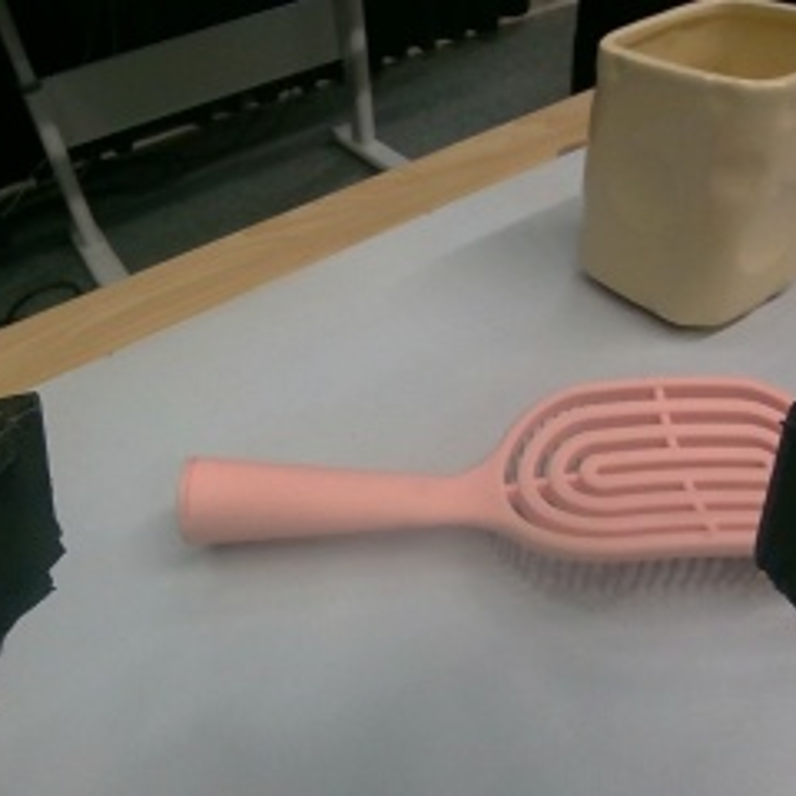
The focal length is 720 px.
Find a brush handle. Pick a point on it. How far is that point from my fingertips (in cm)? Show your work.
Where the fingertips would meet: pixel (399, 446), depth ≈ 11.4 cm
Brush handle: pixel (247, 502), depth ≈ 24.1 cm
Ahead = object depth - fingertip depth = 24.1 - 11.4 = 12.7 cm
Right of the fingertips ≈ -4.0 cm
Down from the fingertips ≈ 2.7 cm
Straight-line distance = √(ahead² + right² + down²) = √(12.7² + (-4.0)² + 2.7²) = 13.6 cm
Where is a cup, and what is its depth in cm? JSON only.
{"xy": [681, 217], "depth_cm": 28.6}
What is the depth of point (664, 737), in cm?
19.9
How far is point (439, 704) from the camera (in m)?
0.214
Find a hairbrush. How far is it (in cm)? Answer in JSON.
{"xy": [625, 472], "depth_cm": 23.2}
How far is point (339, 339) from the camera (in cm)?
34.7
